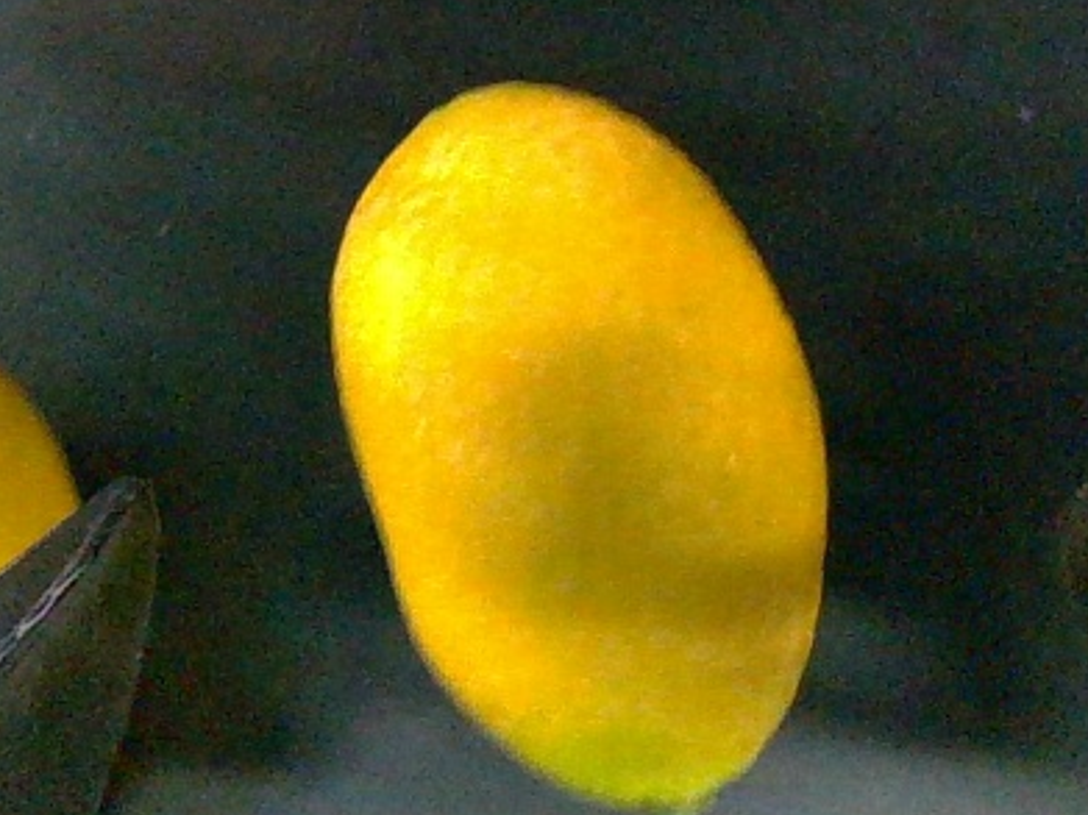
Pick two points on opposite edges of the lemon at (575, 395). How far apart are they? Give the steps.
Physical size: about 8.5 cm
Edge pixels: (484, 87), (698, 807)
Size in the image = sqrt((698 - 484)^2 + (807 - 87)^2) = 751 px
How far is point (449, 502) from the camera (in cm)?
11.5
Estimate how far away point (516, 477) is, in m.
0.112
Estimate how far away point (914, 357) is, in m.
0.161
